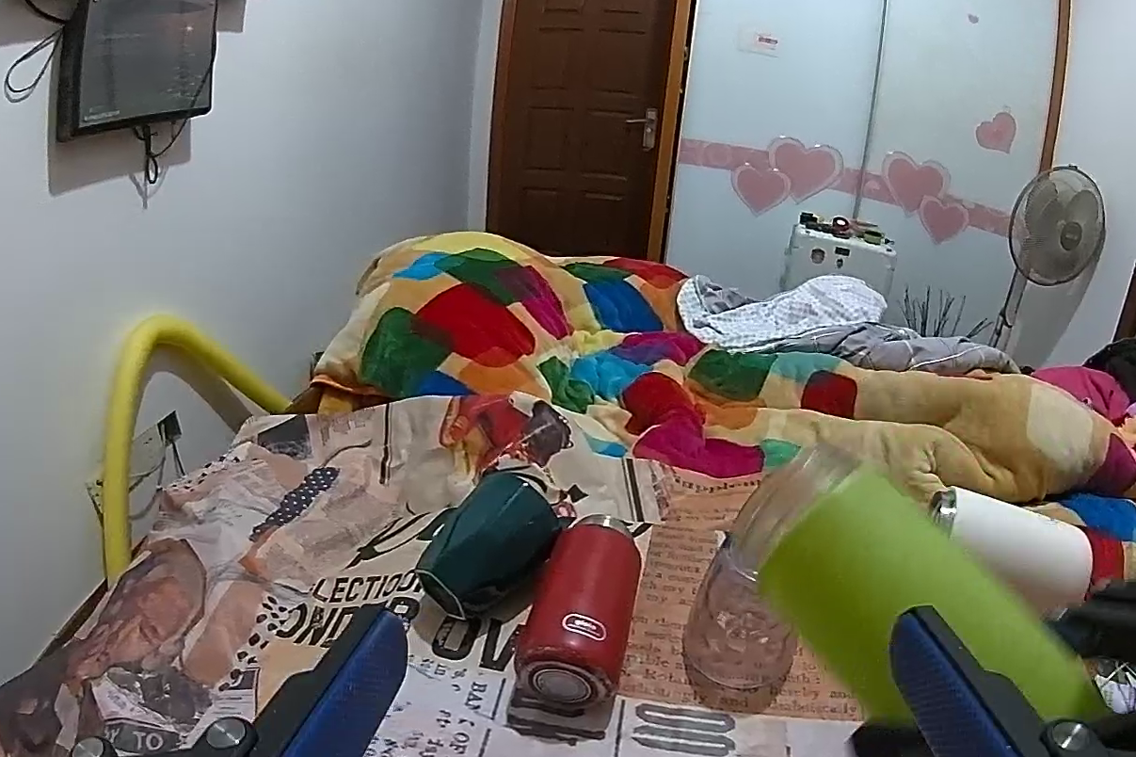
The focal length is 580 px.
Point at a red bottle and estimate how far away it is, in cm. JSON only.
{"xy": [570, 645], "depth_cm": 29.2}
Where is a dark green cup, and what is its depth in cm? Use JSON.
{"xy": [497, 539], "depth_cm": 35.6}
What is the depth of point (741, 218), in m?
2.099
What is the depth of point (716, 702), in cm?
32.8
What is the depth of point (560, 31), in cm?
227.2
